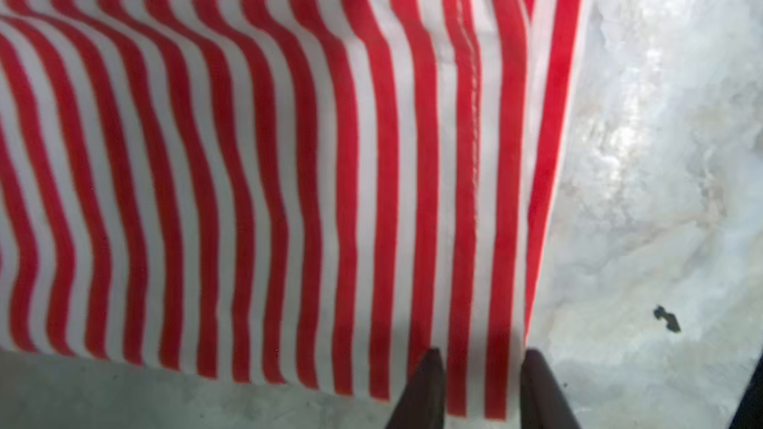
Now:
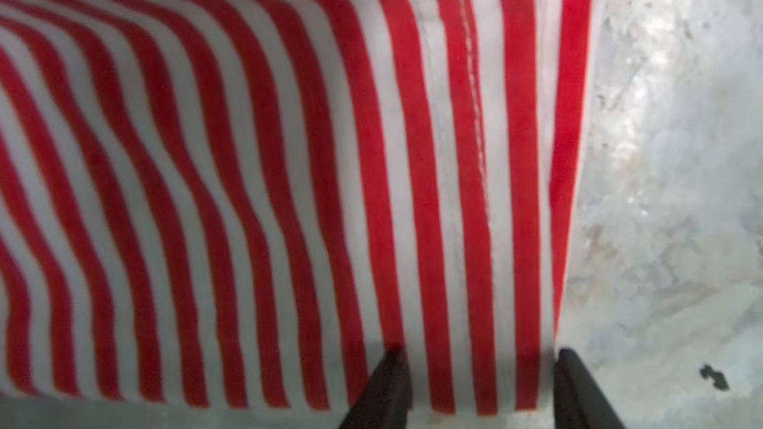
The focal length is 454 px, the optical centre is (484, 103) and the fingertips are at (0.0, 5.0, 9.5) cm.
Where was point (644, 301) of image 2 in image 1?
[601, 239]
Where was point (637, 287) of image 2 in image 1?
[595, 225]
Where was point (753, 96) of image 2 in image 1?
[689, 47]
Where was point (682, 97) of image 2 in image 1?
[629, 47]
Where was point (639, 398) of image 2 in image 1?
[599, 338]
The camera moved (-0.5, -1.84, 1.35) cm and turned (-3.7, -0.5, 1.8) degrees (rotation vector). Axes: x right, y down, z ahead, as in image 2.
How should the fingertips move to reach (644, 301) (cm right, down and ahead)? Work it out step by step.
In image 1: (601, 239)
Lens distortion: small
With the camera's turn undone = (601, 239) rotated by (3.7, 0.5, -1.8) degrees = (607, 204)
Shift in y = 204 - 301 = -97 px
Pixels from centre = 204 - 103 = 101 px
Depth = (focal length · move down - pixels from centre · move ahead) / shift = (454 · (-1.84) - 101 · 1.35) / (-97) = (-835.36 - 136.35) / (-97) = -971.71 / (-97) = 10.0 cm
Right of the camera ≈ 3.5 cm
Down from the camera ≈ 4.1 cm
From the fingertips = (right, down, depth) - fingertips = (3.5, 4.1, 10.0) - (0.0, 5.0, 9.5) = (3.5, -0.9, 0.5) cm
Between the fingers? maybe
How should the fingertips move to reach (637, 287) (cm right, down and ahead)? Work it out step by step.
In image 1: (595, 225)
Lens distortion: small
With the camera's turn undone = (595, 225) rotated by (3.7, 0.5, -1.8) degrees = (601, 191)
Shift in y = 191 - 287 = -96 px
Pixels from centre = 191 - 103 = 88 px
Depth = (focal length · move down - pixels from centre · move ahead) / shift = (454 · (-1.84) - 88 · 1.35) / (-96) = (-835.36 - 118.8) / (-96) = -954.16 / (-96) = 9.9 cm
Right of the camera ≈ 3.4 cm
Down from the camera ≈ 3.8 cm
From the fingertips = (right, down, depth) - fingertips = (3.4, 3.8, 9.9) - (0.0, 5.0, 9.5) = (3.4, -1.2, 0.4) cm
Between the fingers? maybe
